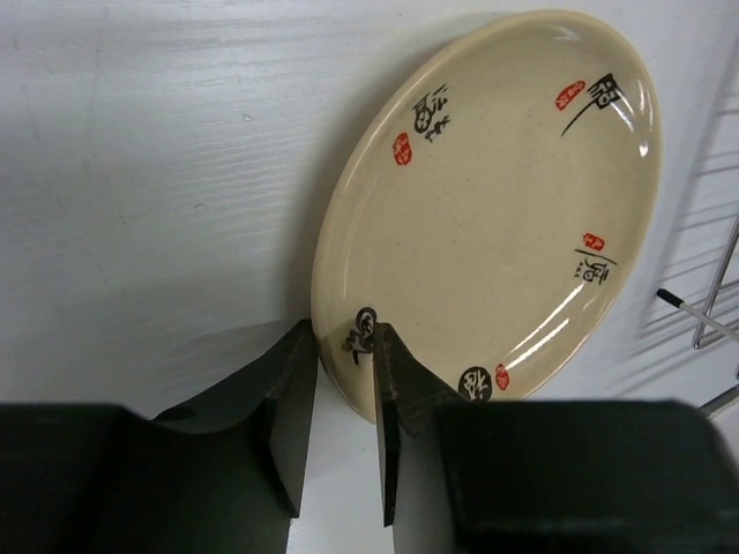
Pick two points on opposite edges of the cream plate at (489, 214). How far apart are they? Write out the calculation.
True span ~ 14.5 cm
Opposite edges: (359, 411), (613, 30)
Apparent span = sqrt((613 - 359)**2 + (411 - 30)**2) = 458 px
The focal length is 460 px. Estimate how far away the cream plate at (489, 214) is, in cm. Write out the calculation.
Distance = focal length * true span / apparent span = 460 * 14.5 / 458 = 14.6 cm
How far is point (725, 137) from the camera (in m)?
0.223
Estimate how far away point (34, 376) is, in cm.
11.5
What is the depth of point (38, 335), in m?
0.111
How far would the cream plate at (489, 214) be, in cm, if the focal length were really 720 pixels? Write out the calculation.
Distance = focal length * true span / apparent span = 720 * 14.5 / 458 = 22.8 cm
